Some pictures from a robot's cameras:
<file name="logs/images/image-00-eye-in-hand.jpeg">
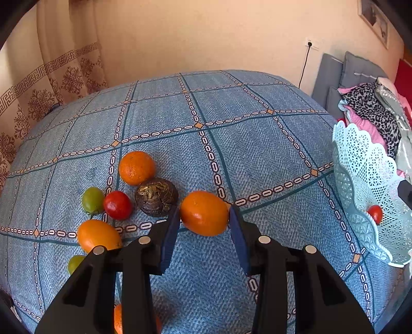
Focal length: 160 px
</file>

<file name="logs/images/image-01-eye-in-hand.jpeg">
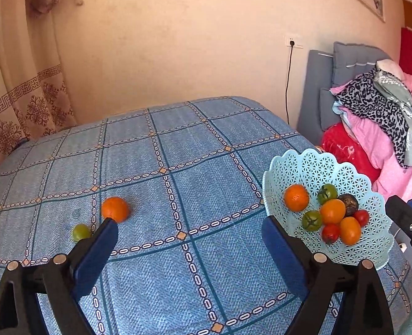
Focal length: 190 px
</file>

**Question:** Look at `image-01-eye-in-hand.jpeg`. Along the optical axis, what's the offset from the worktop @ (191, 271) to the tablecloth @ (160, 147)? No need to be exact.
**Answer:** 7 inches

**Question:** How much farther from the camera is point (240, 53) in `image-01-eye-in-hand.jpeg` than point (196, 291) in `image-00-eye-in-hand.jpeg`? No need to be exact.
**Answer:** 37 inches

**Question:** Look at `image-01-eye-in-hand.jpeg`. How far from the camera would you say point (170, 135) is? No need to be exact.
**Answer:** 16 inches

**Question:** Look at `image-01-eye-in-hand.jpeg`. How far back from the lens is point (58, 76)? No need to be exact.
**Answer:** 29 inches

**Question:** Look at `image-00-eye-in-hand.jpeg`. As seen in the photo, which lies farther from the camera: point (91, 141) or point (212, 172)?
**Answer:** point (91, 141)

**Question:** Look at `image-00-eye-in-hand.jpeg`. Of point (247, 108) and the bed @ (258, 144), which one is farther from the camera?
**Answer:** point (247, 108)

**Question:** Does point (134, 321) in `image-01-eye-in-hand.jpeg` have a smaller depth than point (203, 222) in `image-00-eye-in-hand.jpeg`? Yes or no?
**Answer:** no

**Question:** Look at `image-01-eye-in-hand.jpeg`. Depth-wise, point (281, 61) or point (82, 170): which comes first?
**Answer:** point (82, 170)

